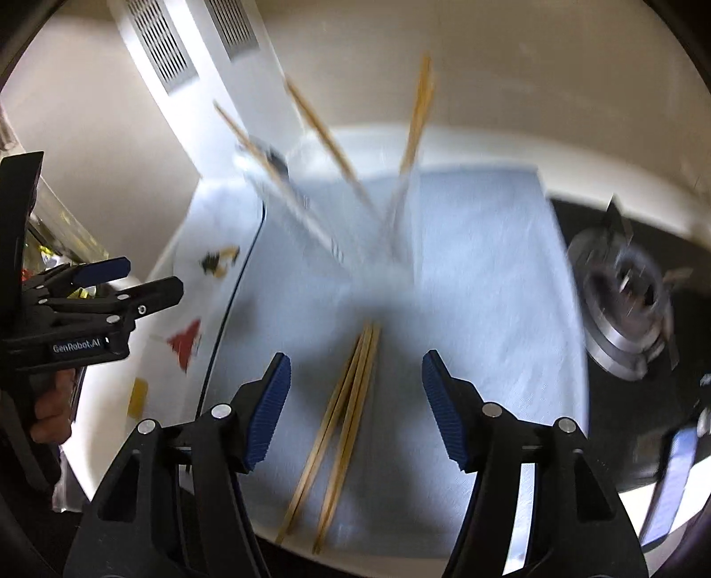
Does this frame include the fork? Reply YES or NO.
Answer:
NO
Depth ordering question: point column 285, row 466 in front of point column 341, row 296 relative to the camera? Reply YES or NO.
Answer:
YES
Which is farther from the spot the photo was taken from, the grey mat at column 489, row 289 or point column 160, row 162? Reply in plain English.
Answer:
Of the two, the grey mat at column 489, row 289 and point column 160, row 162, the farther is point column 160, row 162.
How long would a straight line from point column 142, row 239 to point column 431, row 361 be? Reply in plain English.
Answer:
The vector from point column 142, row 239 to point column 431, row 361 has a length of 43.1 cm.
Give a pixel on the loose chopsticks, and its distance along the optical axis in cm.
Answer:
column 351, row 416, 23.1 cm
